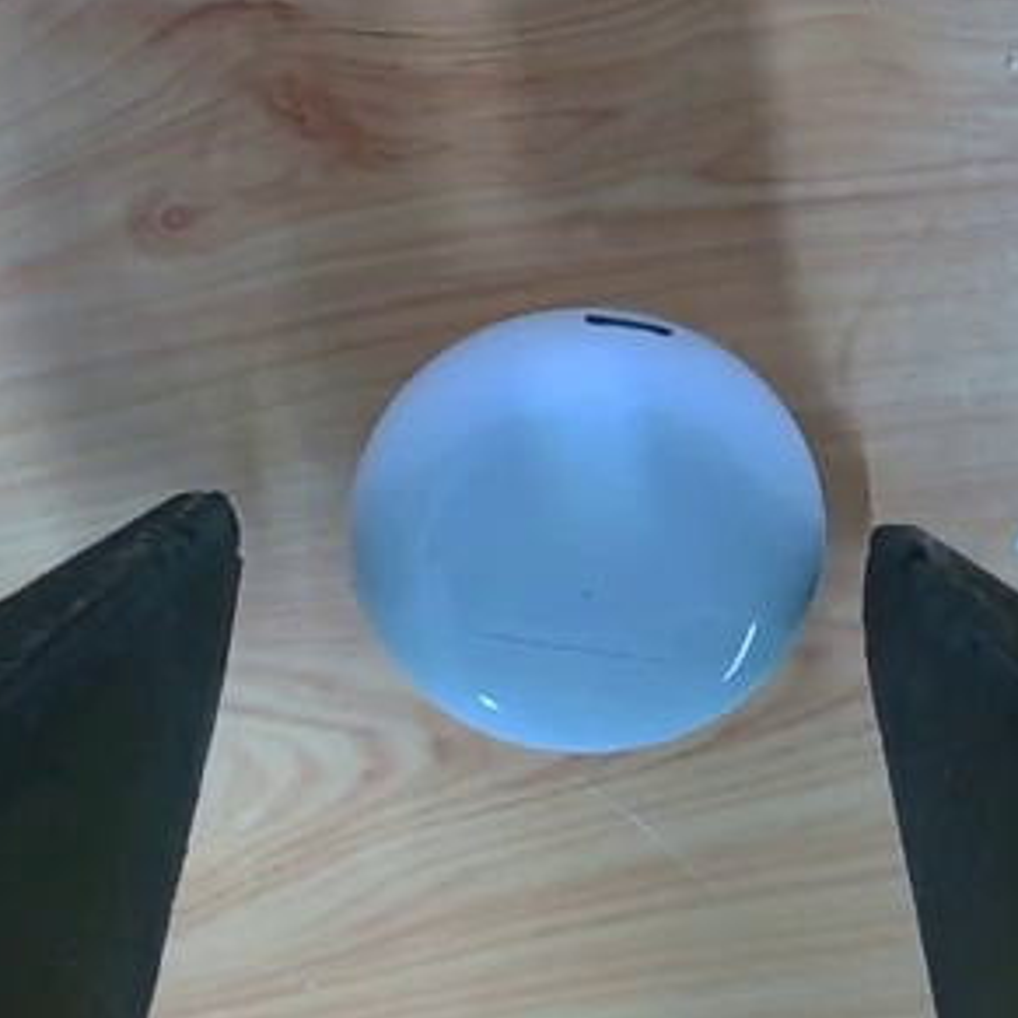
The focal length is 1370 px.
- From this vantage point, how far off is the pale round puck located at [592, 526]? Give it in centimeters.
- 13.3 centimeters.
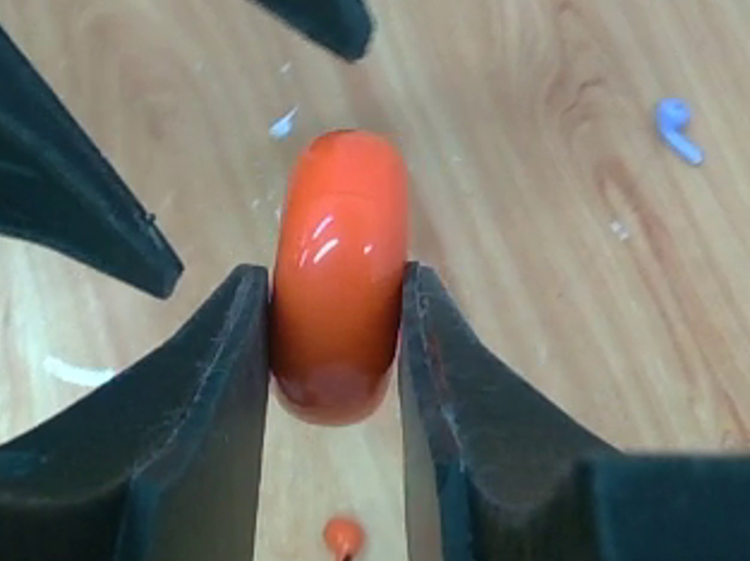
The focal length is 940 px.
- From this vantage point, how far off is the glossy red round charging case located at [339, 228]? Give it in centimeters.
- 13.8 centimeters.
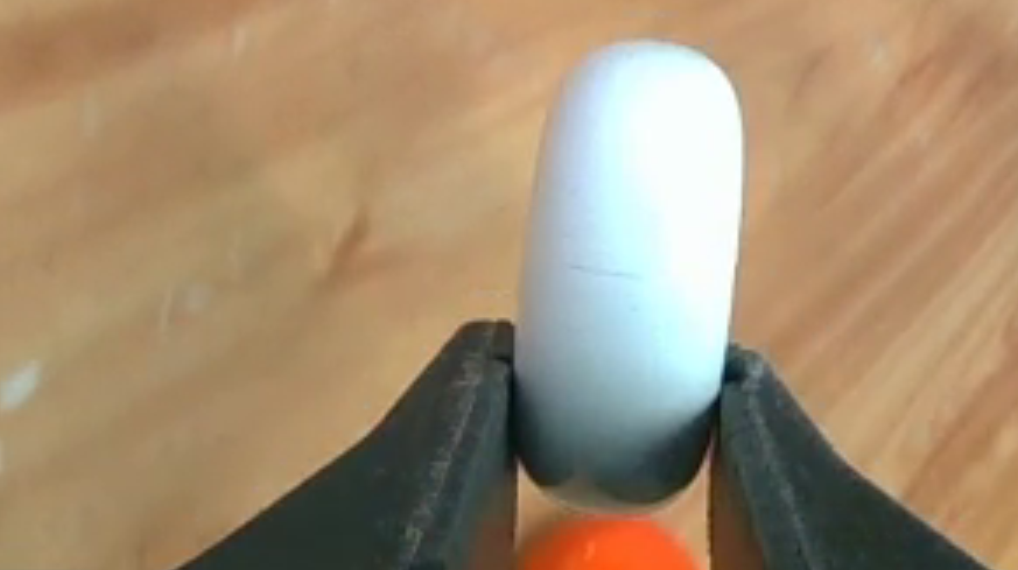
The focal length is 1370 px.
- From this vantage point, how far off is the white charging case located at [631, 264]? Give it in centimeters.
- 12.2 centimeters.
